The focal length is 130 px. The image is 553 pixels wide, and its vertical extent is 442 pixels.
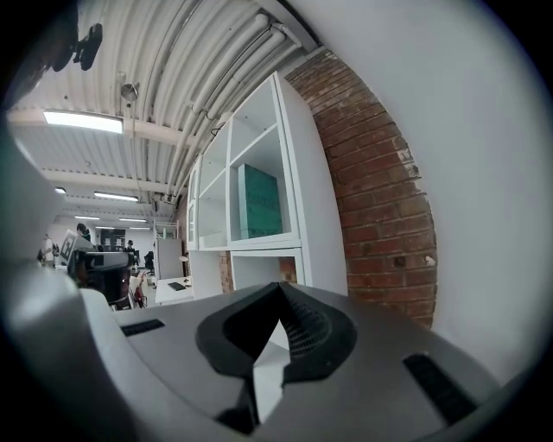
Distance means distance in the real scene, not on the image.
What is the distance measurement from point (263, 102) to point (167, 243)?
309.6 centimetres

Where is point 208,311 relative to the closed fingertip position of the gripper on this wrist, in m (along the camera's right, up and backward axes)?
(-0.028, 0.007, 0.053)

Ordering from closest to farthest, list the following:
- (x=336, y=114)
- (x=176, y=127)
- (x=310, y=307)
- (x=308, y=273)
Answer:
(x=310, y=307) → (x=308, y=273) → (x=336, y=114) → (x=176, y=127)

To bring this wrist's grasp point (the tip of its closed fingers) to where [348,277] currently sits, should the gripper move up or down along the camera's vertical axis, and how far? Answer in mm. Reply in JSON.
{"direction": "down", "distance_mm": 167}

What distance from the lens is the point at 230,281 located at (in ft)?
3.389

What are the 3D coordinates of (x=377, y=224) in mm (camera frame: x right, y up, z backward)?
(338, -16, -390)

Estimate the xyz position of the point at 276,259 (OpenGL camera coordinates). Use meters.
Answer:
(-0.013, -0.174, -0.563)

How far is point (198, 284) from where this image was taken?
0.855m

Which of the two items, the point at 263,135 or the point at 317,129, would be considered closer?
the point at 263,135

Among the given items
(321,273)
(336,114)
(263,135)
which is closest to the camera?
(321,273)

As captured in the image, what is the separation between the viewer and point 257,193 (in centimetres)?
43.3

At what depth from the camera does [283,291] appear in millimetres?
96

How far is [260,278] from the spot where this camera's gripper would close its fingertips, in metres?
0.413

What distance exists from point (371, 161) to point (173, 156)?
294.7 cm

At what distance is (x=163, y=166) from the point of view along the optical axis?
2108mm

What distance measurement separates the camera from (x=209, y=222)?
760 millimetres

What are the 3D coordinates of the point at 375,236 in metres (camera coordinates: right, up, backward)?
(0.334, -0.058, -0.392)

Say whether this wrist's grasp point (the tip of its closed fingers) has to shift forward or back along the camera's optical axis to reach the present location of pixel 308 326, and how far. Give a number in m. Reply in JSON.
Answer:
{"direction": "back", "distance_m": 0.037}

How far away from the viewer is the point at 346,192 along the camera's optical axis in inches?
18.38

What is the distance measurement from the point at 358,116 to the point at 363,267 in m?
0.616

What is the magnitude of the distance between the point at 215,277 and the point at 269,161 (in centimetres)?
99.4

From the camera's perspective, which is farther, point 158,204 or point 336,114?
point 158,204

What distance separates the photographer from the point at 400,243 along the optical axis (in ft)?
1.095

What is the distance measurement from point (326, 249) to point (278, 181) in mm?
368

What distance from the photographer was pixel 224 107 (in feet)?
3.321

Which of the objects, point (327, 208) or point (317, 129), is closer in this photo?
point (327, 208)

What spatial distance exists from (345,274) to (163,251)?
320.2 centimetres
